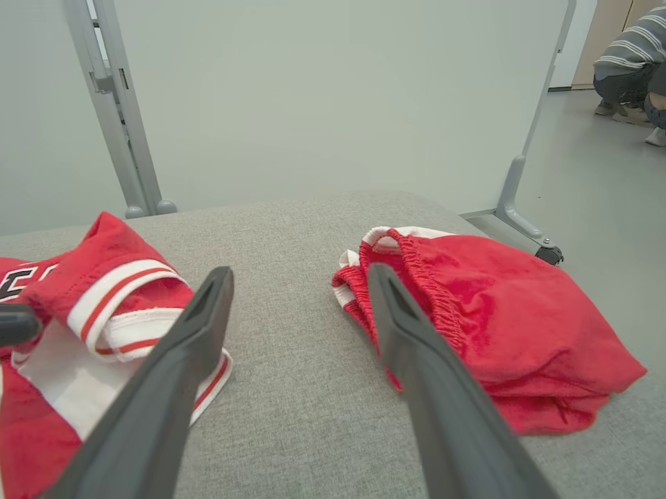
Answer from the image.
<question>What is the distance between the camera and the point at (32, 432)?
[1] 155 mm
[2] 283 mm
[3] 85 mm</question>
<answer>1</answer>
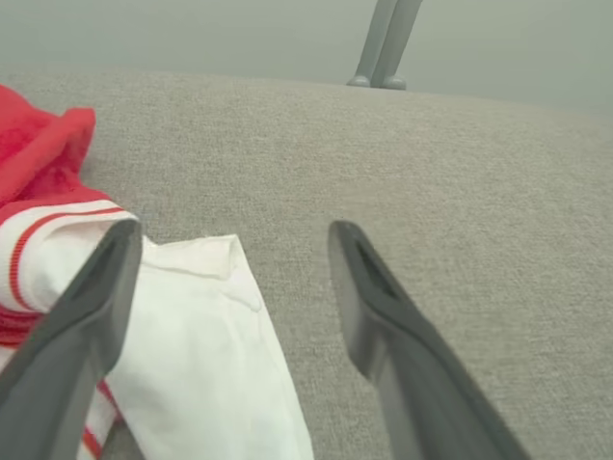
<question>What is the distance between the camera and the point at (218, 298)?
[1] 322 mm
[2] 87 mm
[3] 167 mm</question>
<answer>3</answer>
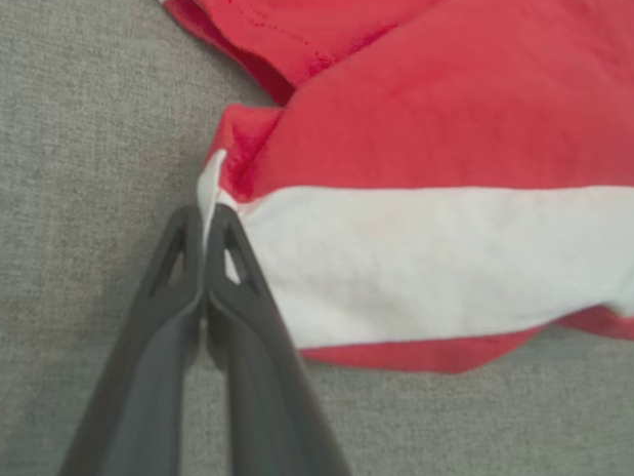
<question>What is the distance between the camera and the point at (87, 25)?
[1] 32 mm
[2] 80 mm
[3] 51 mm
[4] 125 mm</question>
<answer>4</answer>
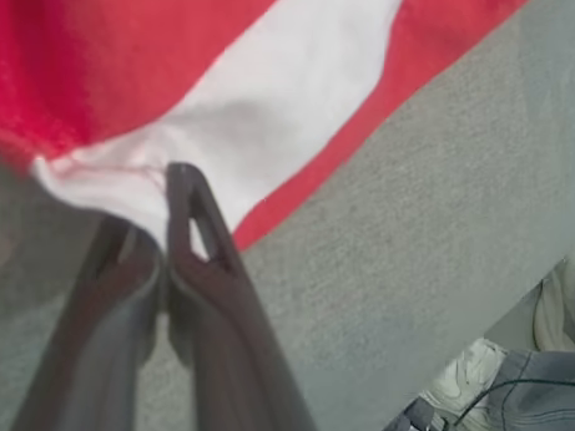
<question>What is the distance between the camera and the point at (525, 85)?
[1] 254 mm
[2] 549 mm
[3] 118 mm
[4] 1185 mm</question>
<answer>1</answer>
